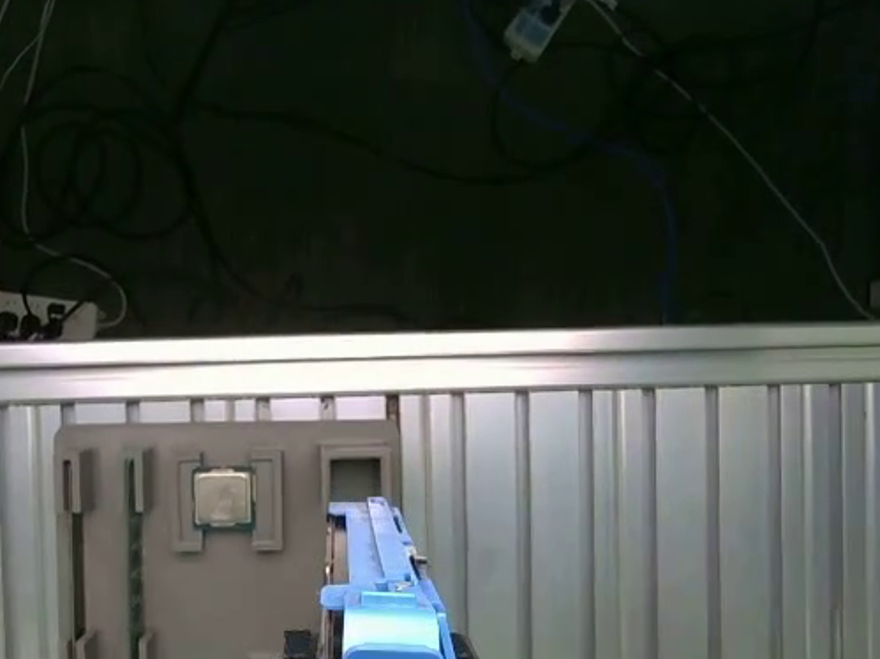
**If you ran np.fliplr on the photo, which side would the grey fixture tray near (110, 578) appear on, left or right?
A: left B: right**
B: right

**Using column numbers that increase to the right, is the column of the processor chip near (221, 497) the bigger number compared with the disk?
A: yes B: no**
B: no

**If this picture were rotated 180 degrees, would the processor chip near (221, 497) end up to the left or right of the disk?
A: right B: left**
A: right

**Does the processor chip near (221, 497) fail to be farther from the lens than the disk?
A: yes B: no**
B: no

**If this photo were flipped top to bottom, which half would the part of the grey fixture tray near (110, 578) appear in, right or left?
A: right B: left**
B: left

